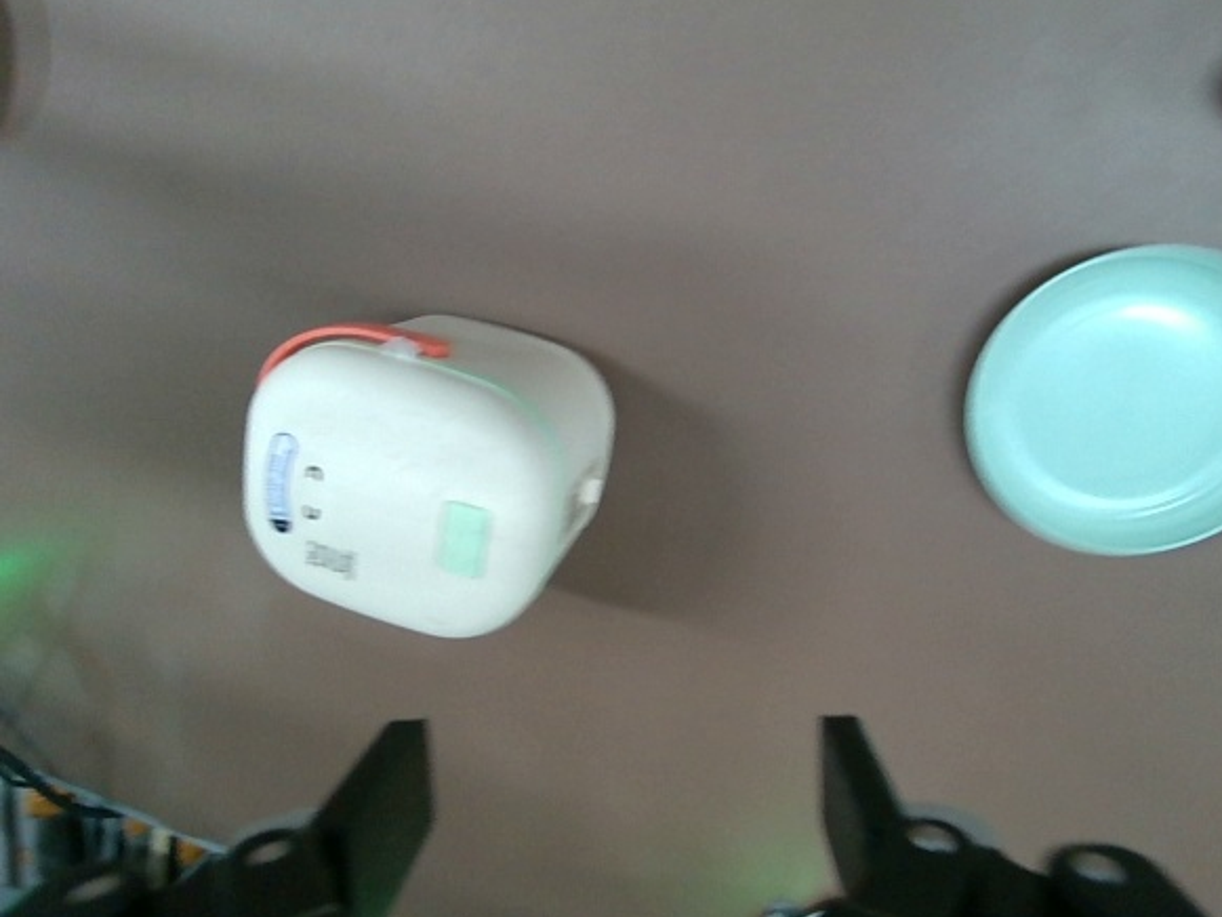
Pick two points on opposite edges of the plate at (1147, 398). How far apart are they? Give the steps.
Real span ≈ 19.7 cm
Opposite edges: (1078, 265), (1211, 532)
Apparent span = √((1211 − 1078)² + (532 − 265)²) = 298 px
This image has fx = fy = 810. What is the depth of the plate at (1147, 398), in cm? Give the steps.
Depth = focal length × real span / apparent span = 810 × 19.7 / 298 = 53.5 cm
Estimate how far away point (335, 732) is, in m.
0.764
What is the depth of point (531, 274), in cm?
59.3
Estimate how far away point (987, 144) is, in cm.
50.6
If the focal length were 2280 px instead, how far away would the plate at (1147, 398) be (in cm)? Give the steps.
Depth = focal length × real span / apparent span = 2280 × 19.7 / 298 = 150.7 cm
